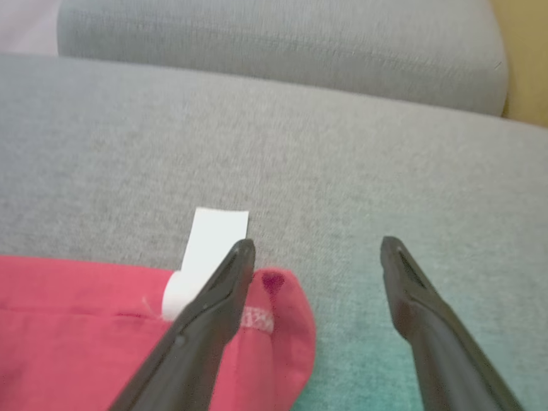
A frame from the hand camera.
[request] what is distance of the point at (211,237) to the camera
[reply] 14.7 centimeters.
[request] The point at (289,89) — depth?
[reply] 24.1 centimeters.
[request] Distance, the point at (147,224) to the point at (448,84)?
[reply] 33.9 centimeters.
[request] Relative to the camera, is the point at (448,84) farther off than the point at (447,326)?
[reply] Yes.
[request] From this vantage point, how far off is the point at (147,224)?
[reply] 15.1 centimeters.
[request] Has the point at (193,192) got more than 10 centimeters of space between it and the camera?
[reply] Yes.
